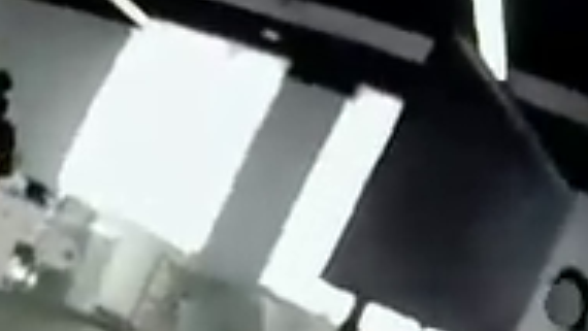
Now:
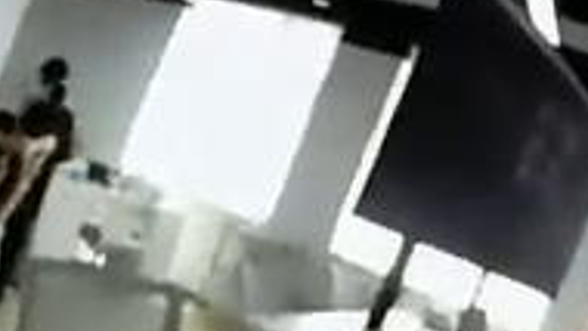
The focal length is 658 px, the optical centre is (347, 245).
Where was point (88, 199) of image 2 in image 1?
[24, 217]
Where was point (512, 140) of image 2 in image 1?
[474, 204]
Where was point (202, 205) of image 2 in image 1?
[136, 231]
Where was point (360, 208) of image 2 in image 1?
[326, 269]
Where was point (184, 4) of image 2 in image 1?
[133, 25]
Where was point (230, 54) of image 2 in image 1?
[176, 79]
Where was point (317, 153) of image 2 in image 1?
[254, 186]
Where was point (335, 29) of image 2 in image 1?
[282, 62]
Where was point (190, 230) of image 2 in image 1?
[121, 255]
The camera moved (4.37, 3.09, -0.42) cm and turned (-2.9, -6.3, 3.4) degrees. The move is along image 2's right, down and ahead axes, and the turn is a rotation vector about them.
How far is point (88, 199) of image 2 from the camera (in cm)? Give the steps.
Same point in image 1: (24, 217)
Lens distortion: too large to triangulate
Depth by eye ≈ 426.8 cm
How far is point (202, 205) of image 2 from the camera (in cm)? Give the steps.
Same point in image 1: (136, 231)
Lens distortion: too large to triangulate
Depth by eye ≈ 531.9 cm
